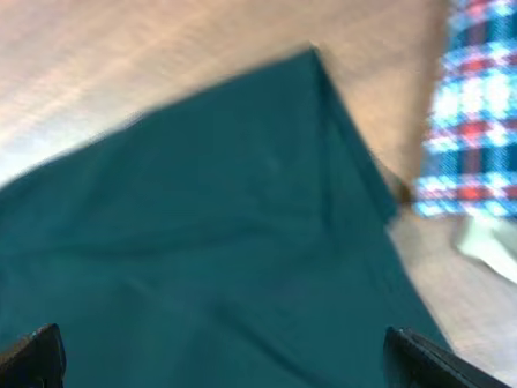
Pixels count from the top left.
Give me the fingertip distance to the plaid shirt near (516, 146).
19.3 cm
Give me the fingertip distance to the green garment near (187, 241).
19.8 cm
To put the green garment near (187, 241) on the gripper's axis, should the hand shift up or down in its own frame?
down
